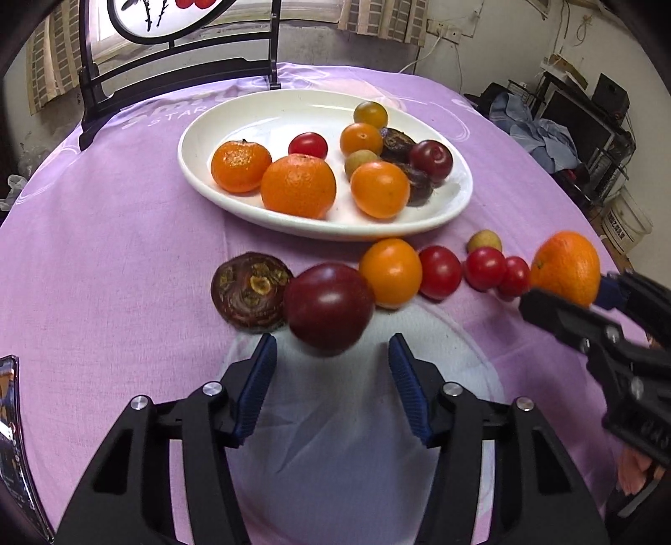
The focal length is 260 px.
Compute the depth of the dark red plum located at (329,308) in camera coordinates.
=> About 10.2 centimeters.
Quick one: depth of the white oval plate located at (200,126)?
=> The depth is 18.2 centimeters.
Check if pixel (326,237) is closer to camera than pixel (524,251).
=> yes
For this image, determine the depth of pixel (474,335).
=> About 13.8 centimeters from the camera.
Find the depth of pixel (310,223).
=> Pixel (310,223) sits about 12.2 centimeters away.
